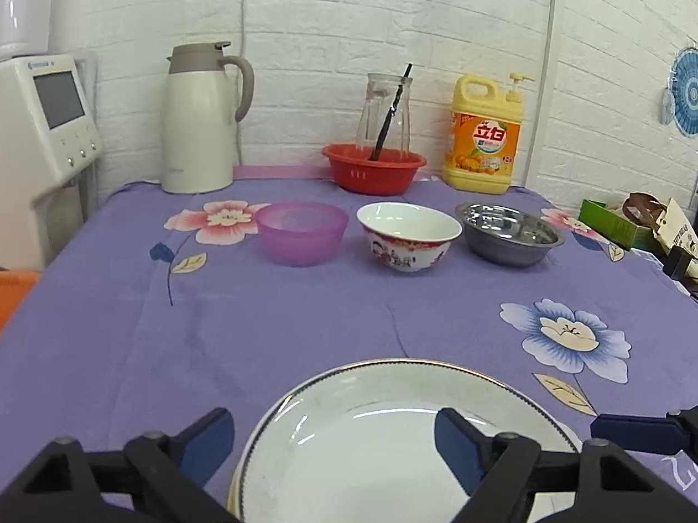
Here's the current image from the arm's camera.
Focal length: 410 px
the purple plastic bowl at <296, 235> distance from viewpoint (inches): 15.5
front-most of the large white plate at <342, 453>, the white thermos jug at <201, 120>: large white plate
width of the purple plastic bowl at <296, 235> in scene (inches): 3.4
